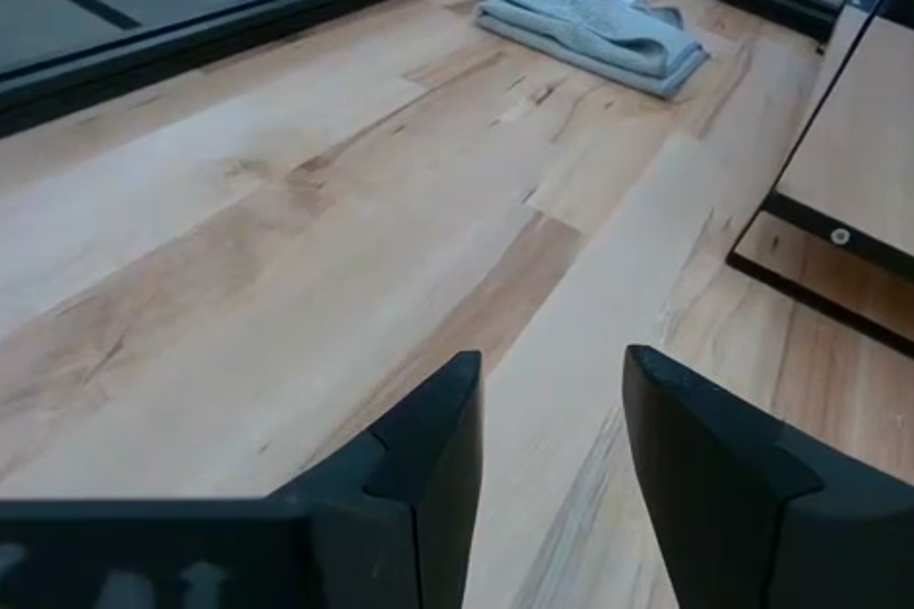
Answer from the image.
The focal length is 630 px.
How far apart sideways are the gripper tips and the grey cloth at pixel (x=623, y=39), and in what direction?
=> 82 mm right
Estimate depth: the grey cloth at pixel (x=623, y=39).
=> ~450 mm
In the gripper's frame, what's the up/down move from the current aim to the grey cloth at pixel (x=623, y=39)?
=> 55 mm up
